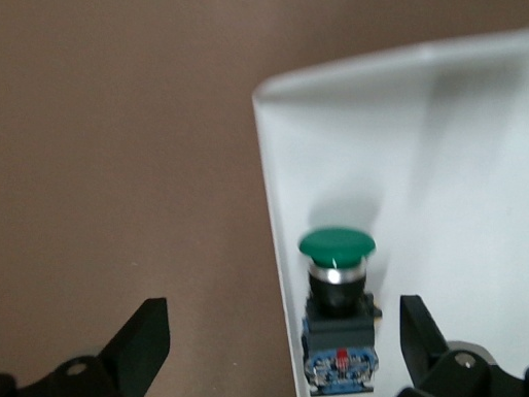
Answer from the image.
(1) Follow the gripper's pointing line: does it get within 10 mm of the green cap?
Solution: no
